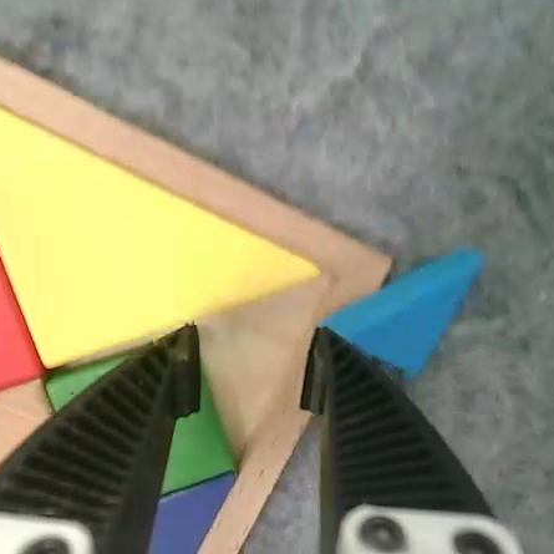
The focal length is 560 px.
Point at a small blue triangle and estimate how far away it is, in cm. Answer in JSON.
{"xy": [397, 324], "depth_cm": 14.0}
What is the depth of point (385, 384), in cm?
10.6
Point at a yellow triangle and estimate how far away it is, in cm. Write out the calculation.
Position in the image: (112, 260)
Edges: (38, 351), (128, 172)
Size in pixels = √((128 - 38)² + (351 - 172)²) = 200 px
True size ≈ 4.9 cm
Distance = focal length × true size / size in pixels = 560 × 4.9 / 200 = 13.7 cm
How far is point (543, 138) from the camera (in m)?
0.149
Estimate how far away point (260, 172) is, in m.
0.144
